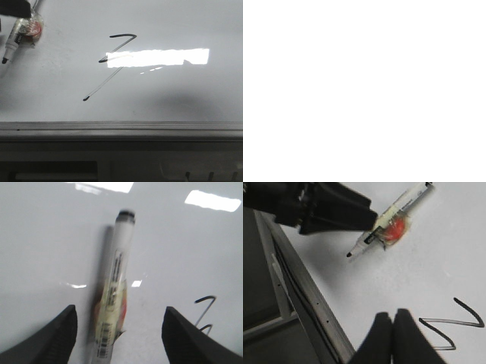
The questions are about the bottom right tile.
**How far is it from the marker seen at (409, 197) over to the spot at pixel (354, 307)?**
About 14.3 cm.

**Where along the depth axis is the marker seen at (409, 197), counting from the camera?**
About 34.5 cm.

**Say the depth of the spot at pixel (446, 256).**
About 31.6 cm.

